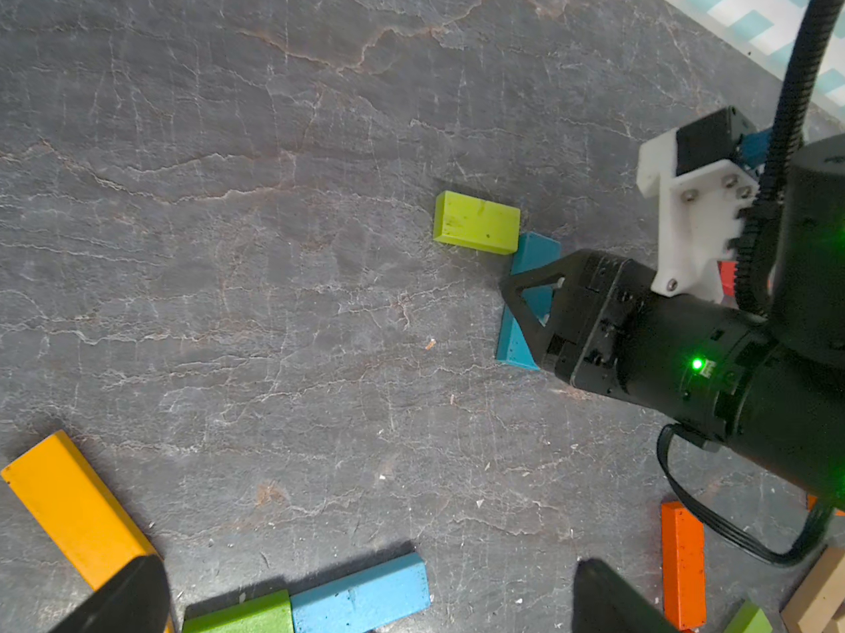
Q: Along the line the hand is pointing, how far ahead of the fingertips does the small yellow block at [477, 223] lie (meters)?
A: 0.243
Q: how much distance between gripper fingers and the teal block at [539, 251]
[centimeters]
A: 27.5
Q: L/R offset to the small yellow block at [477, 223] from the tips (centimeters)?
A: right: 7.7
